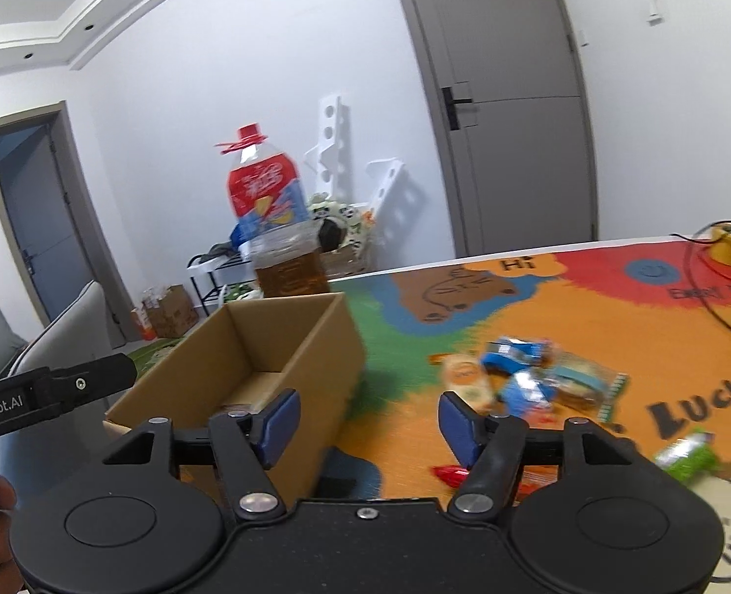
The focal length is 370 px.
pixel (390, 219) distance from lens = 1997mm.
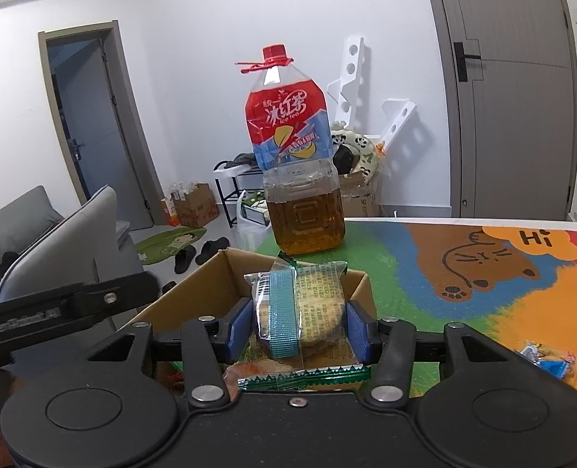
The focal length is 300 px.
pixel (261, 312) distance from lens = 128mm.
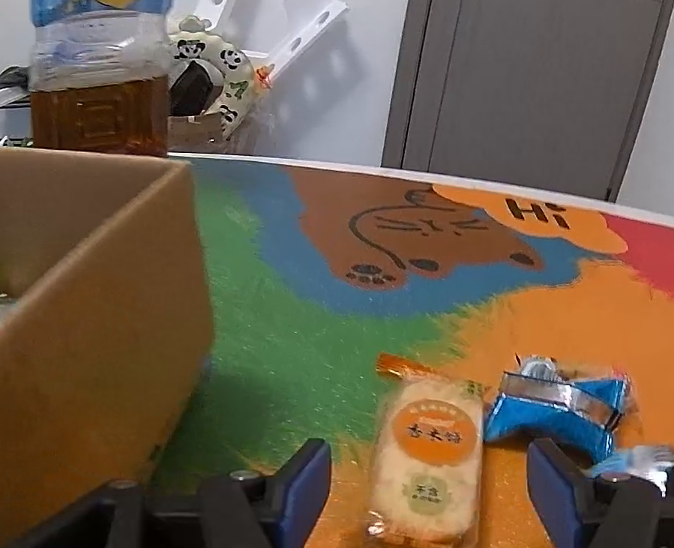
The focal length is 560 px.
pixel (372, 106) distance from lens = 1813mm.
